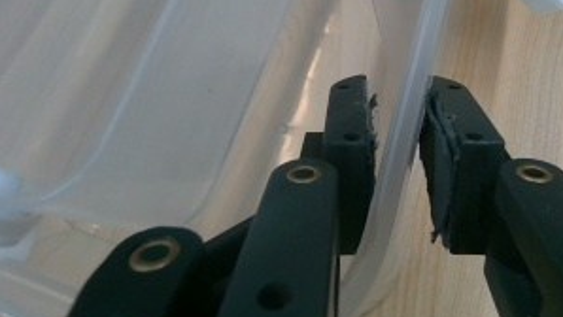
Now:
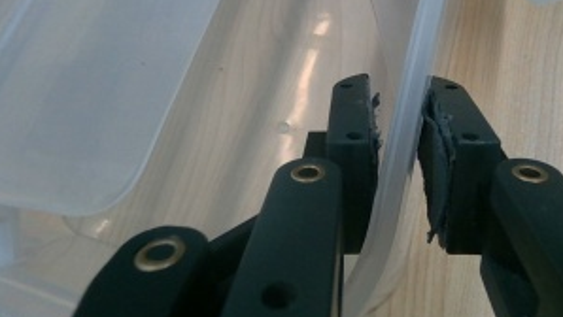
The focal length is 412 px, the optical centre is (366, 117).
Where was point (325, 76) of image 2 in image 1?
[325, 77]
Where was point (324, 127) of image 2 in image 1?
[320, 128]
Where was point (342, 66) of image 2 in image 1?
[341, 68]
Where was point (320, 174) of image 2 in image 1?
[316, 175]
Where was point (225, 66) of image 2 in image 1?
[225, 66]
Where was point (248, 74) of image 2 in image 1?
[247, 74]
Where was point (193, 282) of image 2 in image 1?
on the gripper
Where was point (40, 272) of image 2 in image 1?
[33, 265]
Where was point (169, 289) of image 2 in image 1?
on the gripper
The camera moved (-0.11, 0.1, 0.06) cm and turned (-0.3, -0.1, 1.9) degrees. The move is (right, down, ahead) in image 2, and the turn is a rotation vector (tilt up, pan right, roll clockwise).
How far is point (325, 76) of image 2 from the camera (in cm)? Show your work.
Match in image 1: (325, 77)
Lens distortion: small
With the camera's turn undone = (325, 77) rotated by (0.3, 0.1, -1.9) degrees = (324, 76)
Disparity in x = 324 - 325 = -1 px, too small to triangulate
Estimated depth ≈ 20.4 cm
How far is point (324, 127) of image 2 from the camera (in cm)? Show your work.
Match in image 1: (320, 128)
Lens distortion: small
With the camera's turn undone = (320, 128) rotated by (0.3, 0.1, -1.9) degrees = (321, 127)
Disparity in x = 321 - 324 = -3 px, too small to triangulate
Estimated depth ≈ 19.3 cm
